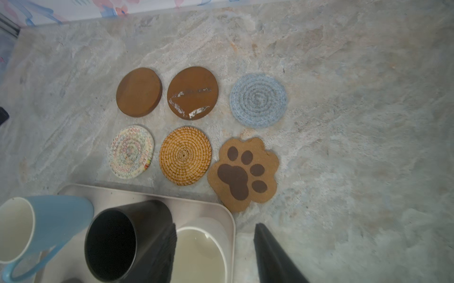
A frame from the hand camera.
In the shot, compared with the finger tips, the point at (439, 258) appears lower.
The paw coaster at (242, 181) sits 0.188 meters from the gripper's fingertips.
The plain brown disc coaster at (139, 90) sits 0.343 meters from the gripper's fingertips.
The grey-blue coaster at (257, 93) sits 0.261 meters from the gripper's fingertips.
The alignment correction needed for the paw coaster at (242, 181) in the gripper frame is 0.050 meters to the right and 0.095 meters down.
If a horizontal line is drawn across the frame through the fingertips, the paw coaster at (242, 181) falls above it.
